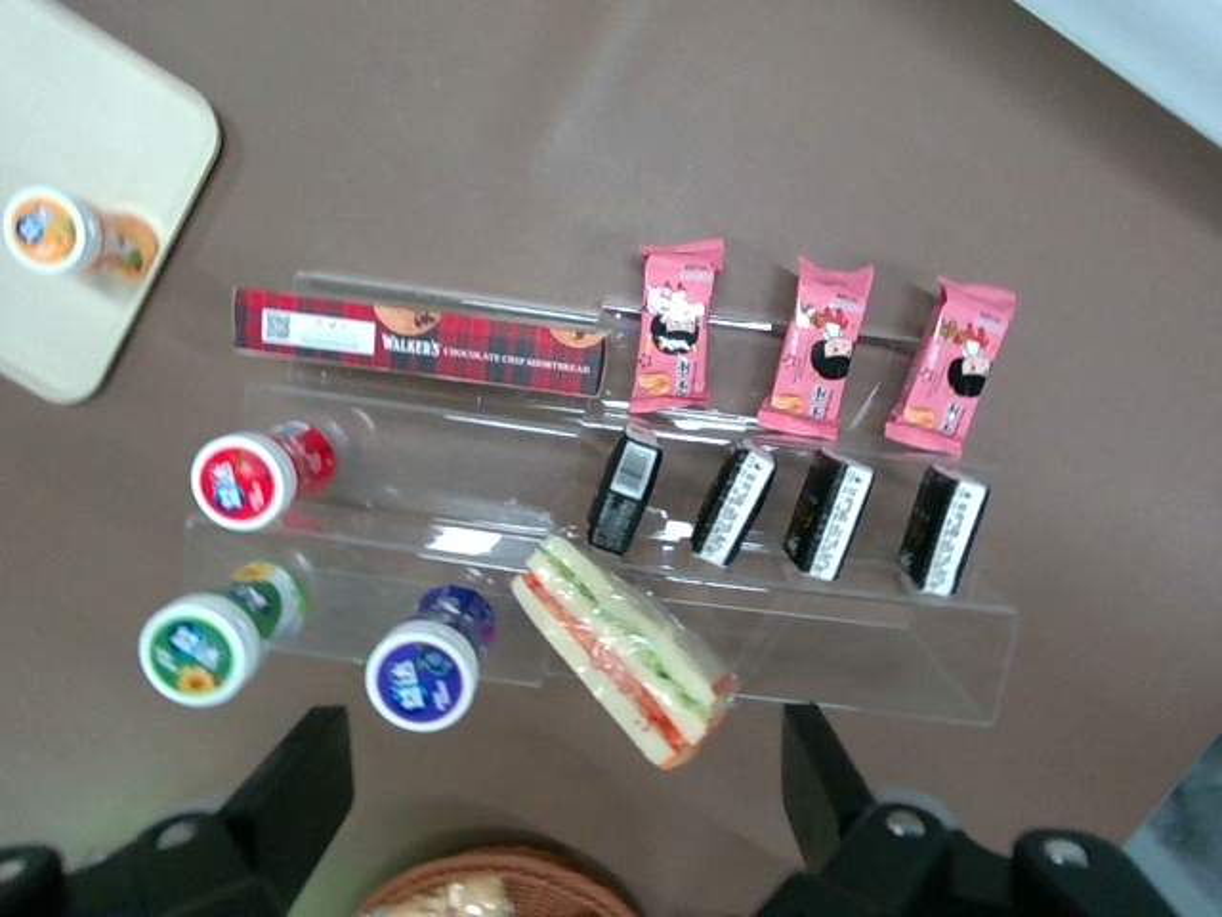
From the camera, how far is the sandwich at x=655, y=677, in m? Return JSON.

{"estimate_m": 0.369}

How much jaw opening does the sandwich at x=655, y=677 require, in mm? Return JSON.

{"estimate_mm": 57}

